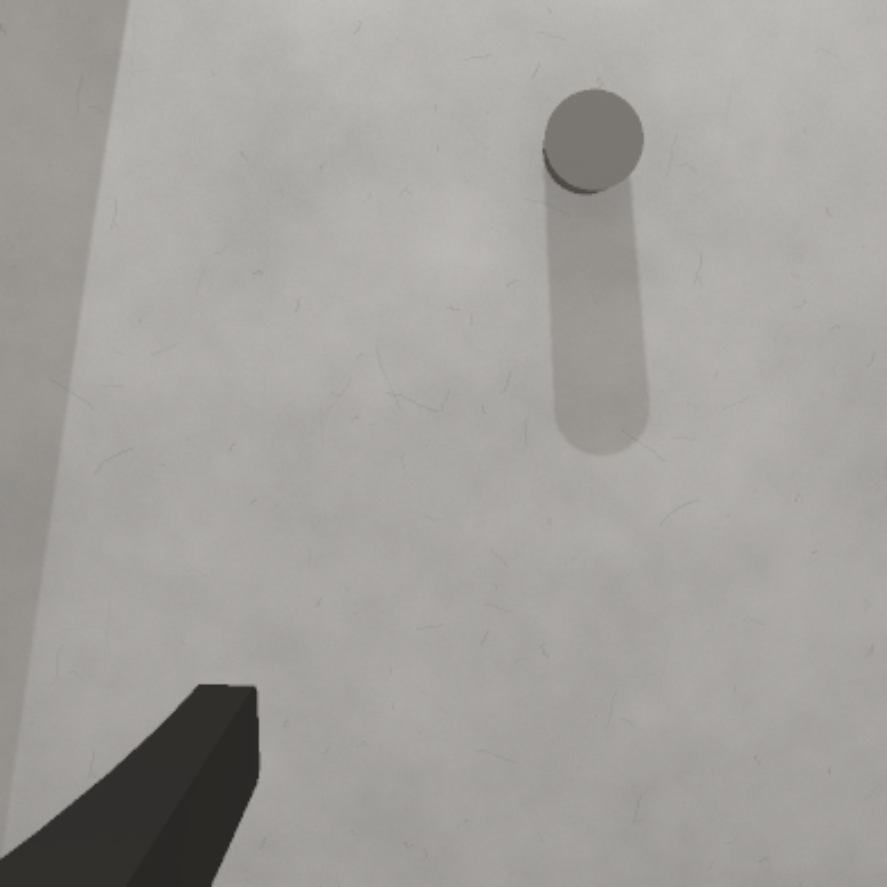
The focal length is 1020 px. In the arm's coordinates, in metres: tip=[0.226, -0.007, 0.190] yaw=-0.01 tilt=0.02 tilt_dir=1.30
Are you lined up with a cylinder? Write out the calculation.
Cylinder: pixel (593, 142)
Where the gripper would land: (564, 380)
Offset right in the picture ≈ 0.005 m
Offset up in the picture ≈ 0.071 m
Picture right, in the arm's axes = (cos(yaw), sin(yaw)) = (cos(-0.01), sin(-0.01)) = (1.000, -0.010)
Picture up, in the arm's axes = (-sin(yaw), cos(yaw)) = (0.010, 1.000)
Move = offset right · picture right + offset up · picture up = 0.005 · (1.000, -0.010) + 0.071 · (0.010, 1.000) = (0.006, 0.071) m
Target = tip + move = (0.226, -0.007) + (0.006, 0.071) = (0.232, 0.064) m
Distance to move = √(0.006² + 0.071²) = 0.071 m
Lined up (within 0.02 m)? 0.071 ≥ 0.02, so no
